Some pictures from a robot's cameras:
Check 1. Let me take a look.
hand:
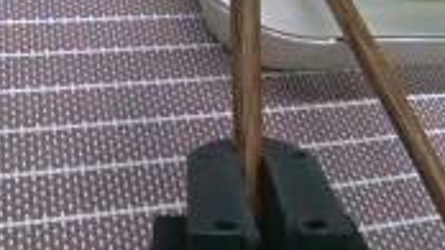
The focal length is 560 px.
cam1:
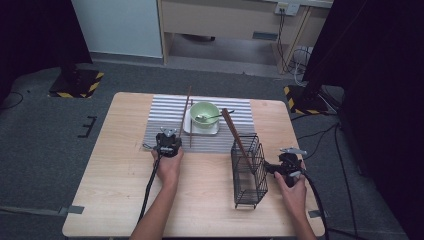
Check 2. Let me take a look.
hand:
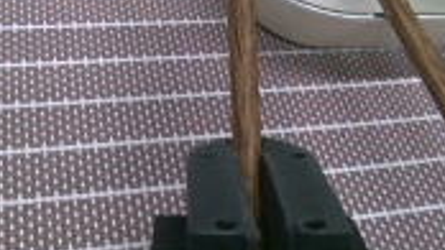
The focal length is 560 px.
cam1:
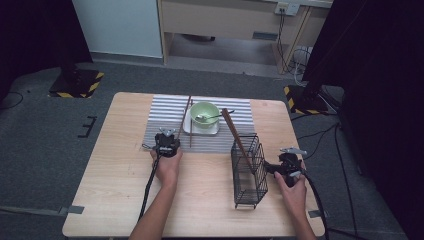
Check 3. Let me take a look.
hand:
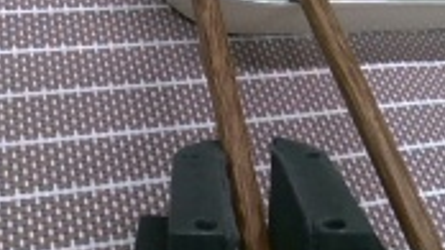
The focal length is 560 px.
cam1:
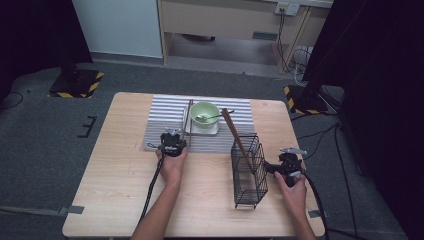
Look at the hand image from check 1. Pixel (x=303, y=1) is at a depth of 181 millimetres.
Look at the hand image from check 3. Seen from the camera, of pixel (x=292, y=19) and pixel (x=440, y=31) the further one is pixel (x=440, y=31).
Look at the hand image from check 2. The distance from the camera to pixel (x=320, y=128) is 144 millimetres.
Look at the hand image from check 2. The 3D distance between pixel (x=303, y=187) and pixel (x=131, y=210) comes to 45 millimetres.
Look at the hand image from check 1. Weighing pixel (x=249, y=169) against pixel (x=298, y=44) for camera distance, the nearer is pixel (x=249, y=169).
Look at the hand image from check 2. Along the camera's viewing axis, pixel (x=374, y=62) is 162 millimetres out.
